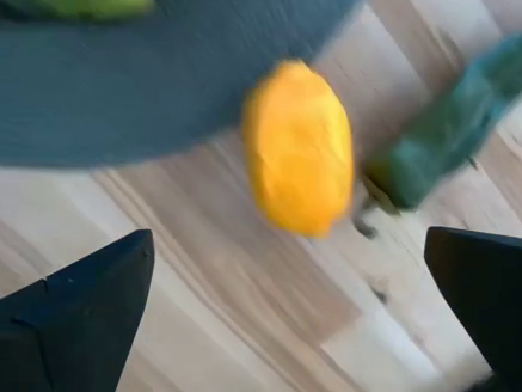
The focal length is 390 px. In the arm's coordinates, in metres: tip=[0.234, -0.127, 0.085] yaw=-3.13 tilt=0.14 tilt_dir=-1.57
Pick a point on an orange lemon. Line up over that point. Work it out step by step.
Orange lemon: pixel (298, 147)
Going straight down, the gripper lands at: (281, 196)
Offset right in the picture ≈ 0.007 m
Offset up in the picture ≈ 0.020 m
Picture right, in the arm's axes = (cos(yaw), sin(yaw)) = (cos(-3.13), sin(-3.13)) = (-1.000, -0.012)
Picture up, in the arm's axes = (-sin(yaw), cos(yaw)) = (0.012, -1.000)
Move = offset right × picture right + offset up × picture up = 0.007 × (-1.000, -0.012) + 0.020 × (0.012, -1.000) = (-0.007, -0.020) m
Target = tip + move = (0.234, -0.127) + (-0.007, -0.020) = (0.227, -0.147) m
Distance to move = √((-0.007)² + (-0.020)²) = 0.021 m
Lined up to begin with (within 0.02 m)? 0.021 ≥ 0.02, so no
